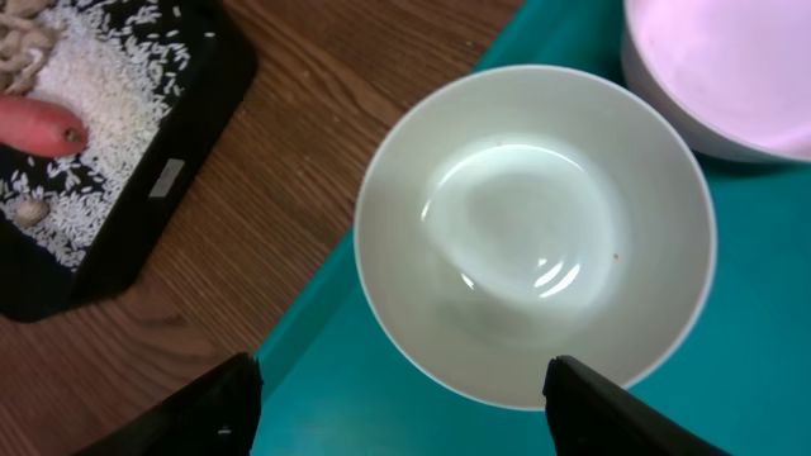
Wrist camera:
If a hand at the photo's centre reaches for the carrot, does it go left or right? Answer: left
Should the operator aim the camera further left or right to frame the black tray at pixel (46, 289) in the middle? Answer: left
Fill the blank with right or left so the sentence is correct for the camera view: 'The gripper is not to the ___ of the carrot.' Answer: left
